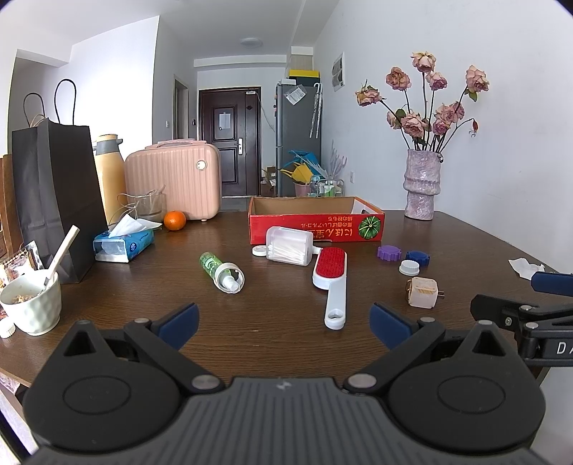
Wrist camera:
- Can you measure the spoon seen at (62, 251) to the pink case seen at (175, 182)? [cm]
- 46cm
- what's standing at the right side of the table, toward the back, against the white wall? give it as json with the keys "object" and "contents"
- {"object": "vase", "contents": "pink flowers"}
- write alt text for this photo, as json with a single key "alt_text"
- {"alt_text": "a wide dark wooden table scattered with household items, seen from above a black gripper, with a white-walled room and a dark door in the background"}
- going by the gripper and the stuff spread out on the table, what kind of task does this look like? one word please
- manipulation
